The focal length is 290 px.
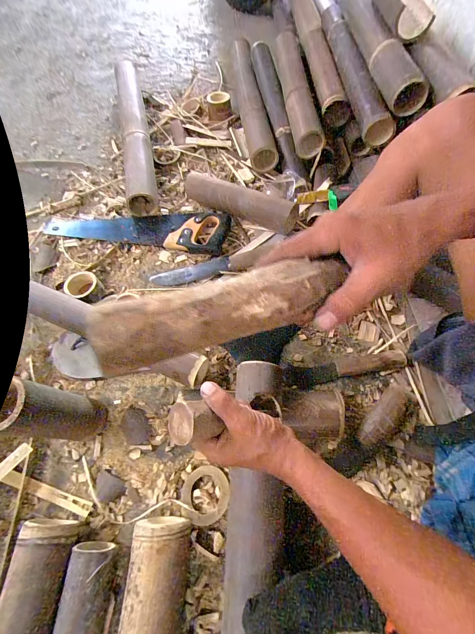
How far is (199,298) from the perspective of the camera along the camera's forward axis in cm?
19.8

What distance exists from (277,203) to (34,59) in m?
1.093

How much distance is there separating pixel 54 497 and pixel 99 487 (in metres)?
0.074

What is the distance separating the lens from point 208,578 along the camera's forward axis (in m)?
0.424

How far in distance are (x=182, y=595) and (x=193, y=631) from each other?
47 mm

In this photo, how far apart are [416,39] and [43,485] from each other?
112.9 cm

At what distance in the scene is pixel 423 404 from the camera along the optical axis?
1.655 feet

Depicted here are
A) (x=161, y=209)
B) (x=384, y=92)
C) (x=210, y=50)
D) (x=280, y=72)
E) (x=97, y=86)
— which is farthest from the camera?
(x=210, y=50)

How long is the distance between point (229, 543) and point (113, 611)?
0.680 ft

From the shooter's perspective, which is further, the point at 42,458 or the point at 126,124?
the point at 126,124

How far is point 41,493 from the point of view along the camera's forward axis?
47.3 cm

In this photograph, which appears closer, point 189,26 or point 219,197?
point 219,197

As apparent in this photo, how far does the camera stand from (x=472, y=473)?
390mm

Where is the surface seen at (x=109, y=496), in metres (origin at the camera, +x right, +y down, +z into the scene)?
(-0.209, 0.291, 0.468)

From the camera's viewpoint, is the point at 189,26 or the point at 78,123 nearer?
the point at 78,123

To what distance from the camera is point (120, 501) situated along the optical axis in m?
0.467

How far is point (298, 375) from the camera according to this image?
0.551m

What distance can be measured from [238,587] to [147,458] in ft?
0.750

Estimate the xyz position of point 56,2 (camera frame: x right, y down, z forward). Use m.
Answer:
(-0.677, -1.176, 1.078)

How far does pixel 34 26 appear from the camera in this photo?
3.450 ft

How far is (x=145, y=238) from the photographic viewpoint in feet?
2.271

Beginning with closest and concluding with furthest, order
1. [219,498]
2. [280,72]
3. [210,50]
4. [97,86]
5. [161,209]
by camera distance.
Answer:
1. [219,498]
2. [161,209]
3. [280,72]
4. [97,86]
5. [210,50]

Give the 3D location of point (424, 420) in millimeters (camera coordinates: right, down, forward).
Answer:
(328, 182, 506)
